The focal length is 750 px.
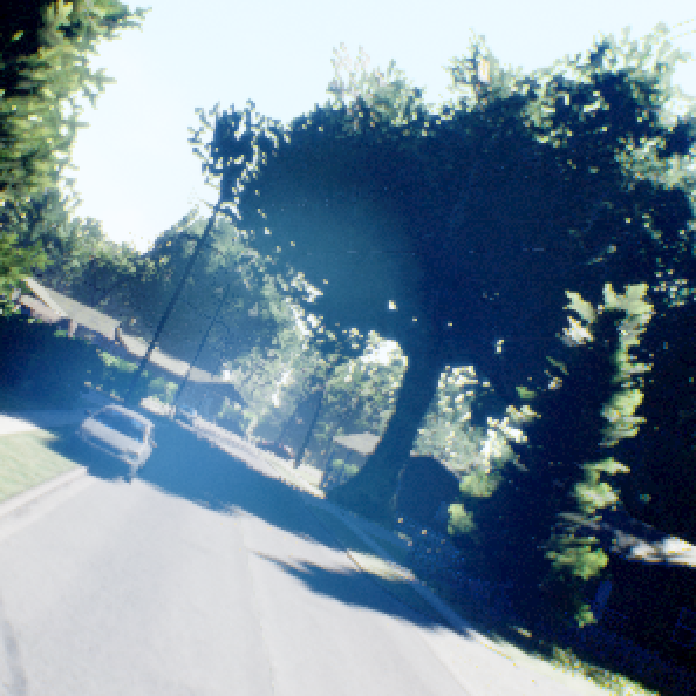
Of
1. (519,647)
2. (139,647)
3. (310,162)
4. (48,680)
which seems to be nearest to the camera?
(48,680)

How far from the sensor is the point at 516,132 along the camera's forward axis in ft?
189

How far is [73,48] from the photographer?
16.8 meters

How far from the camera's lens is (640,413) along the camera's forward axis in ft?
184

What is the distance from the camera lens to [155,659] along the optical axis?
840cm

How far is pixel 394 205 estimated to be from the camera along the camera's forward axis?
5034 centimetres

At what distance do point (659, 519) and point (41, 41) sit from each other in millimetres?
53393

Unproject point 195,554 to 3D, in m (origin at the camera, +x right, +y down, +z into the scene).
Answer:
(-3.14, 4.14, 14.93)

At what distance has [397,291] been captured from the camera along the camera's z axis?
177 ft

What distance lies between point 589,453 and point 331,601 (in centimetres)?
1544

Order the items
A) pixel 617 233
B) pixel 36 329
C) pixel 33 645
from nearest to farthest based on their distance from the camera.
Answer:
pixel 33 645 → pixel 36 329 → pixel 617 233

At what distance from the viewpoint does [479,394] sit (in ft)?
213

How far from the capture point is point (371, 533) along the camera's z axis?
43.6 m

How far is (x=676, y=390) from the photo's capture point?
2289 inches

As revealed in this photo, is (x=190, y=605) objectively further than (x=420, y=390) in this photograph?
No

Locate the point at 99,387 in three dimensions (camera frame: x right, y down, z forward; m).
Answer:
(-20.64, 3.24, 59.45)

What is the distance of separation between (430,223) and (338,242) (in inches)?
240

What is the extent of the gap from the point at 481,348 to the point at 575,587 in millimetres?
25437

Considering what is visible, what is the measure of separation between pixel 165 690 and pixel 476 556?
2229cm

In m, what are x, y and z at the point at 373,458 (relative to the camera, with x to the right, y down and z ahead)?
(1.53, 8.23, 57.95)

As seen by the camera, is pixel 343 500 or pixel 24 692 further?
pixel 343 500

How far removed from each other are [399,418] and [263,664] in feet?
159
